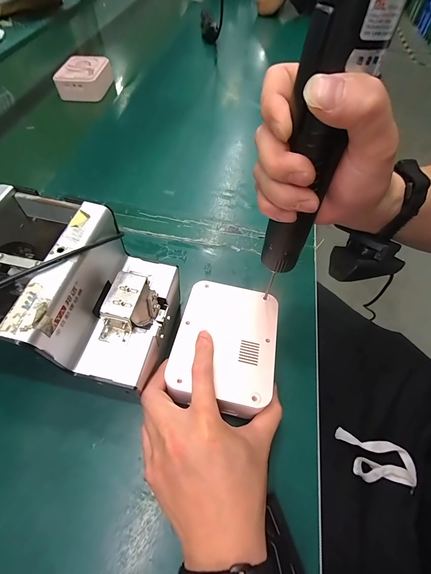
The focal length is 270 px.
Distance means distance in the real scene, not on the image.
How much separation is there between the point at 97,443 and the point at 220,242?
0.286 metres

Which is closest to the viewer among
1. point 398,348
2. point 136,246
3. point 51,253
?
point 51,253

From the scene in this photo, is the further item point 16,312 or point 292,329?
point 292,329

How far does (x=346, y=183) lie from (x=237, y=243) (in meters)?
0.233

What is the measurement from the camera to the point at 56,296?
18.5 cm

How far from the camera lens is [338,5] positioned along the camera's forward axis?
12.0 cm

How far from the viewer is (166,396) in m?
0.235

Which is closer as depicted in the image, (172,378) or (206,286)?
(172,378)

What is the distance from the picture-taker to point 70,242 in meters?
0.205

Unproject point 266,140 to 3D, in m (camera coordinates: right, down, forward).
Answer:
(0.032, -0.093, 0.174)

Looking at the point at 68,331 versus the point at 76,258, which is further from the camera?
the point at 68,331

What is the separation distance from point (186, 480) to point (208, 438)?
32 millimetres

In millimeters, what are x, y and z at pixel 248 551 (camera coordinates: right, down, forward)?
(22, 173, 179)

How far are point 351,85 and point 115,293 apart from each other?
0.208 meters

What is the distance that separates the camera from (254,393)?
24.2 centimetres

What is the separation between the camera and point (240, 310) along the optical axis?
0.297m

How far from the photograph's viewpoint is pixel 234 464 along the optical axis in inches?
7.79

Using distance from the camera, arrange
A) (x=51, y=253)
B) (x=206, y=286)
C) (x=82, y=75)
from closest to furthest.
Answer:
(x=51, y=253) → (x=206, y=286) → (x=82, y=75)

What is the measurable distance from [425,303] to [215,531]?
4.277 feet

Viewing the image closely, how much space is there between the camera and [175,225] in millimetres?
418

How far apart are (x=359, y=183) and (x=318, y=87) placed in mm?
66

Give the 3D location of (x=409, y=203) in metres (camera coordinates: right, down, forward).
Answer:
(0.153, -0.066, 0.216)

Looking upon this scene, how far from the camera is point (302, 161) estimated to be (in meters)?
0.168
